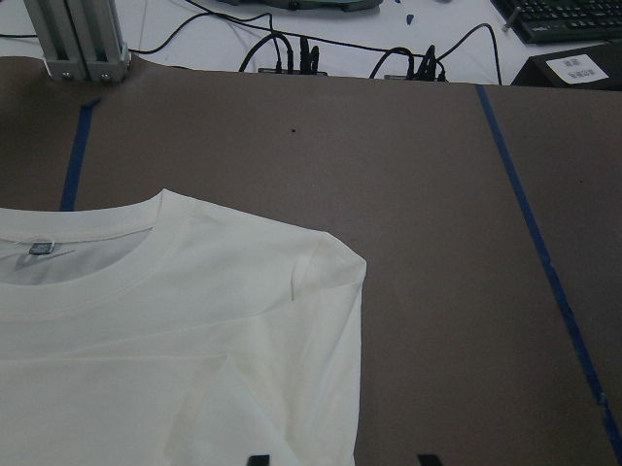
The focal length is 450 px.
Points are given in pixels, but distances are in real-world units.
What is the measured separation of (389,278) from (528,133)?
249 mm

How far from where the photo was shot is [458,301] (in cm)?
36.4

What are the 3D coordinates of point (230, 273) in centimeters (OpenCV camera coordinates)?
(-6.2, 2.9, 34.6)

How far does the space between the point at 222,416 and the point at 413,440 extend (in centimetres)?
12.9

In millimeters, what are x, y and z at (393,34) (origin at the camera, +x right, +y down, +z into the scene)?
(128, -316, 708)

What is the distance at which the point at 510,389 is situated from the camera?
0.333 meters

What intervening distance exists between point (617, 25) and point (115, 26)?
799 millimetres

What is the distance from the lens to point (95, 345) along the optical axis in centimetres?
30.4

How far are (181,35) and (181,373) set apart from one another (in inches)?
20.01

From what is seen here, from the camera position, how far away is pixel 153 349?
30.9cm

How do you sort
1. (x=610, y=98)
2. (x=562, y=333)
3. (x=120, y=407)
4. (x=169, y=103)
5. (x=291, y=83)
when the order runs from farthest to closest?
(x=610, y=98)
(x=291, y=83)
(x=169, y=103)
(x=562, y=333)
(x=120, y=407)

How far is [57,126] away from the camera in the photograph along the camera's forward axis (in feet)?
1.284

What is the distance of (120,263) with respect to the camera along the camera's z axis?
33.6cm

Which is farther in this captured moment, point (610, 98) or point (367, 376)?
point (610, 98)

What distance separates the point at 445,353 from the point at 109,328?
0.797 ft

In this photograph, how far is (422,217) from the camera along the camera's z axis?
15.82 inches

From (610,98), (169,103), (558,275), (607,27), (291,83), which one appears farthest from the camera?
(607,27)

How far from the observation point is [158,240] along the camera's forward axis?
0.351 m

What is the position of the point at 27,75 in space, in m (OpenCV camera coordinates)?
(-0.261, -0.148, 0.414)

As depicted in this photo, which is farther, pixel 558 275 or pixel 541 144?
pixel 541 144

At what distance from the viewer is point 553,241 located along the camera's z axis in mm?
411

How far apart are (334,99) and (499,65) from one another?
1.249 ft

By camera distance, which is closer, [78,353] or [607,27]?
[78,353]
